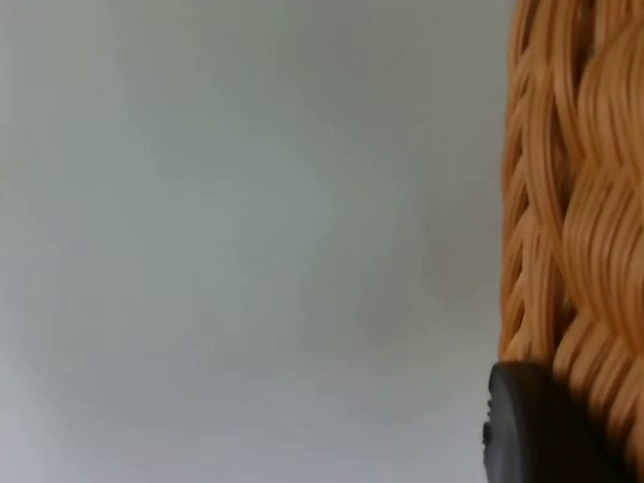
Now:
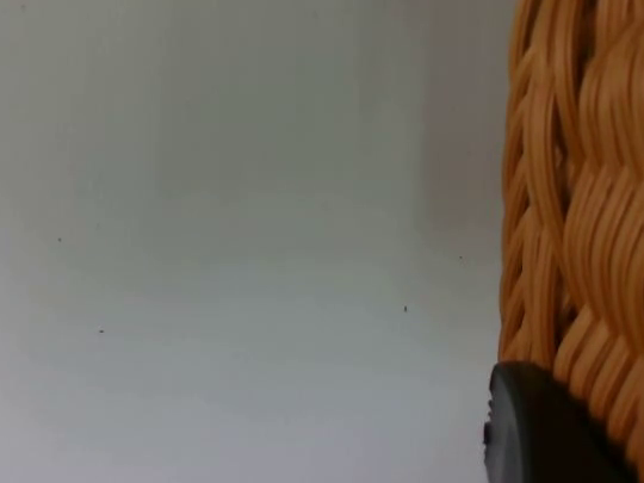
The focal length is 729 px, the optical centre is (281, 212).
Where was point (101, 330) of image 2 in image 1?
out of view
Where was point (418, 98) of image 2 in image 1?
out of view
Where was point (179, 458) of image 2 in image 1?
out of view
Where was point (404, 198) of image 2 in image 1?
out of view
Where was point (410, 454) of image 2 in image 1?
out of view
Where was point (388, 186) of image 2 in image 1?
out of view
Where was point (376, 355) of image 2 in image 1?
out of view
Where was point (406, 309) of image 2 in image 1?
out of view
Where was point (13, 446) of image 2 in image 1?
out of view
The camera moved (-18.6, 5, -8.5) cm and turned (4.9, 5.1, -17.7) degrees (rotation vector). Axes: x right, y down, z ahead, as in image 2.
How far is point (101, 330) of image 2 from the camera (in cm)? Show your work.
In image 1: out of view, so can't triangulate
Depth by eye ≈ 22.4 cm
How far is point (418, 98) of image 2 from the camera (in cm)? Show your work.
In image 1: out of view, so can't triangulate
Depth by eye ≈ 25.2 cm
